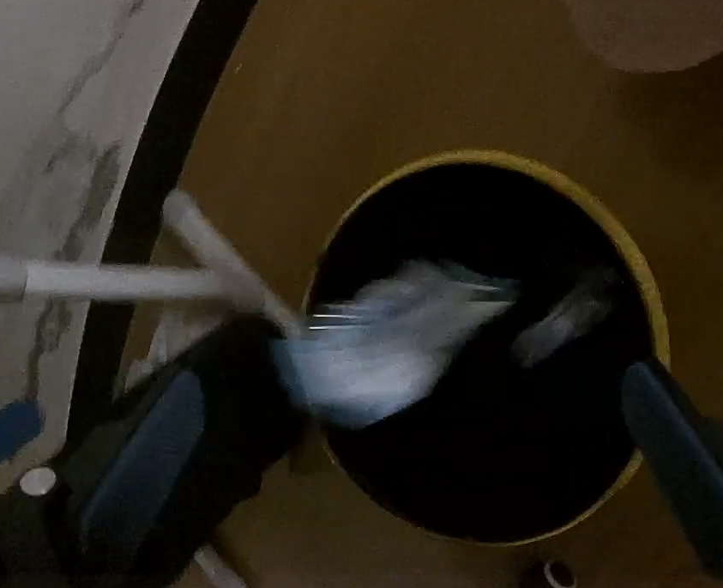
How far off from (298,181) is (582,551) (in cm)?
60.3

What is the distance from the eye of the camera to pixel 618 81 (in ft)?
1.501

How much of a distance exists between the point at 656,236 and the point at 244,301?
55.5 centimetres

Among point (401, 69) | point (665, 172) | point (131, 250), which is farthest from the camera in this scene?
point (131, 250)

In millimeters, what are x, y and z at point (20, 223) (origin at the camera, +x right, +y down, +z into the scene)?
(-595, -100, 773)

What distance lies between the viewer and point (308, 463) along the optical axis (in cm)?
73.1

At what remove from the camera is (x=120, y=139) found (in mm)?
837

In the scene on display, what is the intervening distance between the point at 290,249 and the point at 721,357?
56.4cm

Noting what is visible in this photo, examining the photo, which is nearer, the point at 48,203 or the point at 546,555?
the point at 546,555

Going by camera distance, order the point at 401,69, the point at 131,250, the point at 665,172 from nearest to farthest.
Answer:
the point at 665,172, the point at 401,69, the point at 131,250

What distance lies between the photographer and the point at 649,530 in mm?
445

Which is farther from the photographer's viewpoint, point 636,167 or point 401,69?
point 401,69

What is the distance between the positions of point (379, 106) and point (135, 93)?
1.485 ft

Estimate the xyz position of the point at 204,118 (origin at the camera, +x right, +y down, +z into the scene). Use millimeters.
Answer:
(-288, -308, 886)

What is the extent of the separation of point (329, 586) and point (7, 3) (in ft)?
3.174

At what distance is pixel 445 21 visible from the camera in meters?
0.586

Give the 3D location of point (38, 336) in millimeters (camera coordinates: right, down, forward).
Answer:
(-637, 101, 901)

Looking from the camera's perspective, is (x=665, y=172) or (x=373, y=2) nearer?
(x=665, y=172)

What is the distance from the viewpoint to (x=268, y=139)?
775mm

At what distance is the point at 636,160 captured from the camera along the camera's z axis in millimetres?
449

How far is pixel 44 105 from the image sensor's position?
0.687 metres

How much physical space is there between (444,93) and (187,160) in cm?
52.9

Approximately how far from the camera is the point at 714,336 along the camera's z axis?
40.3 cm
